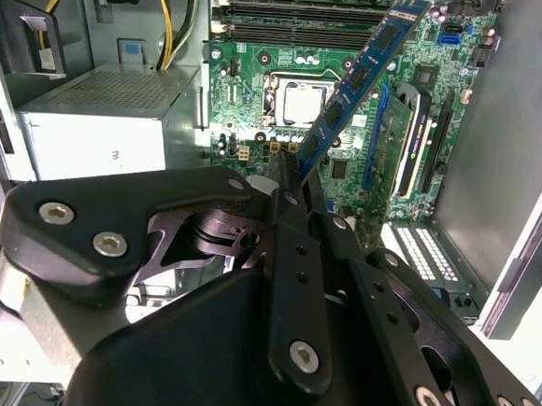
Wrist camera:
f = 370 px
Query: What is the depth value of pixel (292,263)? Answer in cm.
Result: ~9.2 cm
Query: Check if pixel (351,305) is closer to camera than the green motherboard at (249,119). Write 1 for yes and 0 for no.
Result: 1
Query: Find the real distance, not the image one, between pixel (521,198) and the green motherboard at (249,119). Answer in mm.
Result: ~235 mm
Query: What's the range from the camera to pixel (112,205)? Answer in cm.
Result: ~8.3 cm
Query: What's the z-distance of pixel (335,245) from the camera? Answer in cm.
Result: ~11.4 cm
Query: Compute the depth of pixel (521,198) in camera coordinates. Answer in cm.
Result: ~27.5 cm
